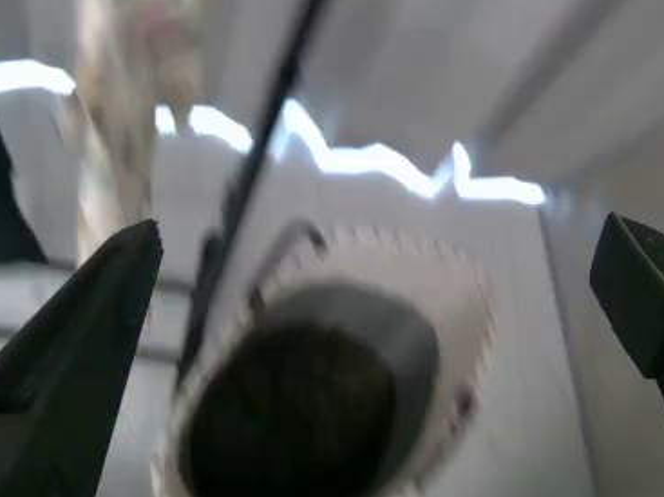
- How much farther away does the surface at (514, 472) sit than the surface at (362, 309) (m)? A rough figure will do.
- 0.3 m farther.
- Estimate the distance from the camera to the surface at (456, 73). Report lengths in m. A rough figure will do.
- I'd say 1.2 m.
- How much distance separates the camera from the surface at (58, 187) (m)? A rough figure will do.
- Its depth is about 1.2 m.
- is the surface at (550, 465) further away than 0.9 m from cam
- yes
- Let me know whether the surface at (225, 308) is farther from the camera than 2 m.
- no
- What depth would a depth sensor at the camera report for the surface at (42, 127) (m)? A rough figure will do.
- 1.2 m or so.
